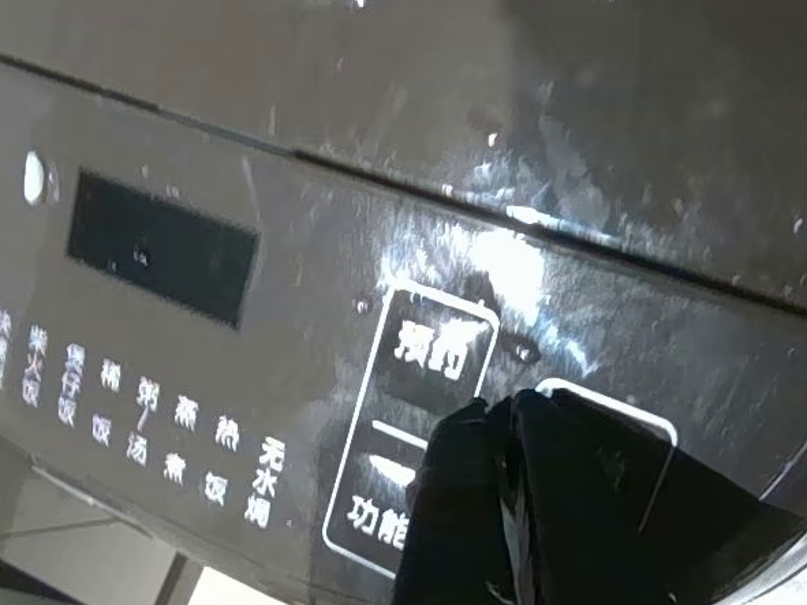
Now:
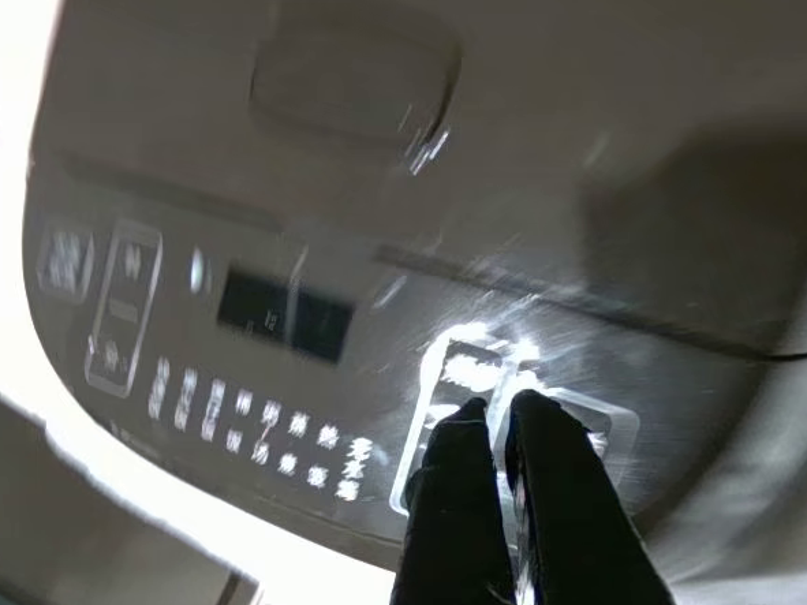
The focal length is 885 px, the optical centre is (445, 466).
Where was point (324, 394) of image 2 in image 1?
[220, 368]
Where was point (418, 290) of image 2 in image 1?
[351, 216]
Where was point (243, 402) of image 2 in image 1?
[111, 374]
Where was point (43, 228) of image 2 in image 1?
out of view
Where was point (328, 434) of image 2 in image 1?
[227, 429]
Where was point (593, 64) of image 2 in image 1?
out of view
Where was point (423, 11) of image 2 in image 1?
out of view
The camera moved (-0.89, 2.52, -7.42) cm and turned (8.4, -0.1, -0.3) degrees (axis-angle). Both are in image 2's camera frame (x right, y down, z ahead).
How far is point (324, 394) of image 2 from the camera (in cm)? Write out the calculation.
Match in image 1: (220, 368)
Lens distortion: small
With the camera's turn undone = (220, 368) rotated by (-8.4, 0.1, 0.3) degrees = (223, 497)
Parallax in y = 497 - 394 = 103 px
Pixels from centre = 497 - 466 = 31 px
Depth = (focal length × move down - pixels from centre × move ahead) / parallax = (885 × 2.52 - 31 × (-7.42)) / 103 = (2230.2 - (-230.02)) / 103 = 2460.22 / 103 = 23.9 cm
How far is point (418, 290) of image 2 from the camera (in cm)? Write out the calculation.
Match in image 1: (351, 216)
Lens distortion: small
With the camera's turn undone = (351, 216) rotated by (-8.4, 0.1, 0.3) degrees = (356, 351)
Parallax in x = 356 - 418 = -62 px
Pixels from centre = 356 - 445 = -89 px
Depth = (focal length × move right - pixels from centre × move ahead) / parallax = (885 × (-0.89) - (-89) × (-7.42)) / (-62) = (-787.65 - 660.38) / (-62) = -1448.03 / (-62) = 23.4 cm
